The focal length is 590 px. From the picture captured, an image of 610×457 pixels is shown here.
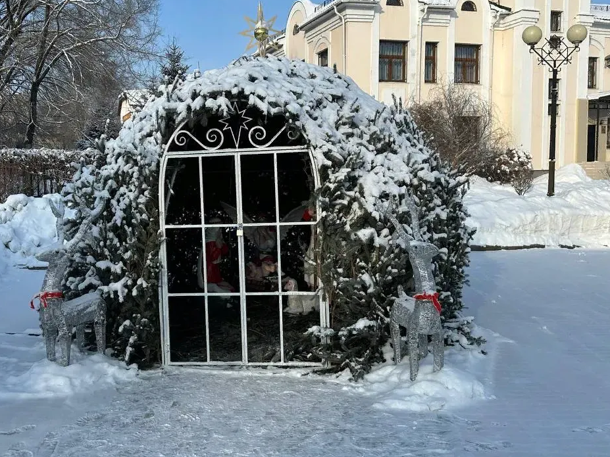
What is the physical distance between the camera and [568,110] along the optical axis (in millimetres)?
34298

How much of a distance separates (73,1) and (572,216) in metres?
16.1

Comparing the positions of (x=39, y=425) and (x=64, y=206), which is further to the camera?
(x=64, y=206)

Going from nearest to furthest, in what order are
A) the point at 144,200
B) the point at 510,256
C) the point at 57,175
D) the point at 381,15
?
the point at 144,200 → the point at 510,256 → the point at 57,175 → the point at 381,15

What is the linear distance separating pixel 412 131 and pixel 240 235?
209 centimetres

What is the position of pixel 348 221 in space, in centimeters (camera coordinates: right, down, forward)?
(37, -6, 516)

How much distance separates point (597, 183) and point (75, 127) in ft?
62.7

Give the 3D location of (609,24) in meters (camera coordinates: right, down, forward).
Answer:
(17.58, -11.86, 35.46)

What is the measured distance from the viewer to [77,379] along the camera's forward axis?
4961mm

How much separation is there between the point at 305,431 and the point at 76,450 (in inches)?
60.7

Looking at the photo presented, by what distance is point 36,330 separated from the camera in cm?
677

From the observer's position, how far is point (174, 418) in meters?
4.38

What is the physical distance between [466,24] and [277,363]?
30400mm

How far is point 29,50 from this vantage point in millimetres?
18861

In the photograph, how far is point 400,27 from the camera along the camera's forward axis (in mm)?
30436

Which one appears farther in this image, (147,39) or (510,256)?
(147,39)

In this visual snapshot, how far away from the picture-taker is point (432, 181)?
18.2ft

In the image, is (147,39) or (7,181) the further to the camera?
(147,39)

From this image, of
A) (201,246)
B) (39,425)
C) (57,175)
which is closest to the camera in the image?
(39,425)

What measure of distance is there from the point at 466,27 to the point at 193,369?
3063 centimetres

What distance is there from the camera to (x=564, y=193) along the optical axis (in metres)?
16.1

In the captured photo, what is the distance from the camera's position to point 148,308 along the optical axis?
17.4 feet

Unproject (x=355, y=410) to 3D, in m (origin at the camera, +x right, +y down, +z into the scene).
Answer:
(0.38, 1.39, 4.59)
